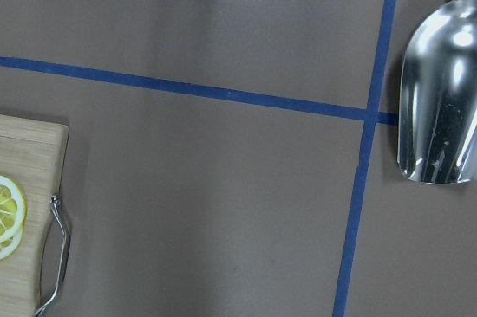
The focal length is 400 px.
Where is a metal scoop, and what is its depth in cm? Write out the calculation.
Location: (442, 102)
Edges: (436, 9), (436, 184)
Span in pixels = 184 - 9 = 175 px
True span ≈ 13.8 cm
Distance from the camera = focal length * true span / span in pixels = 400 * 13.8 / 175 = 31.5 cm
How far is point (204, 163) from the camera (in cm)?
35.1
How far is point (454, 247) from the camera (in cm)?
33.6
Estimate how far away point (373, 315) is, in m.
0.339
